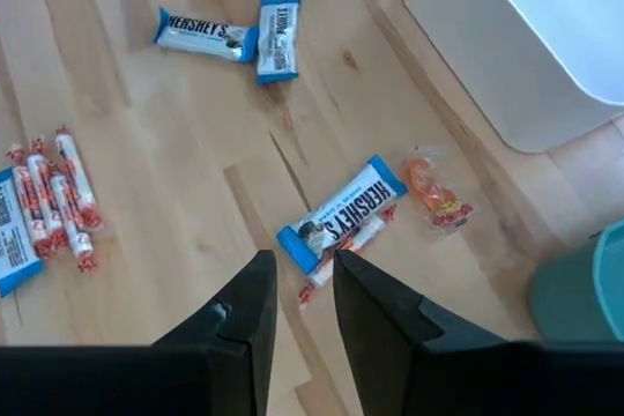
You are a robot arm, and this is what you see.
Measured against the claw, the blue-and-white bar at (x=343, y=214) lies right.
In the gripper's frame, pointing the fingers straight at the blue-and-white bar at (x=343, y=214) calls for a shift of 1.3 in right and 1.5 in down.
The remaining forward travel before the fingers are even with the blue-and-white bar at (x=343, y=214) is 5.4 in.
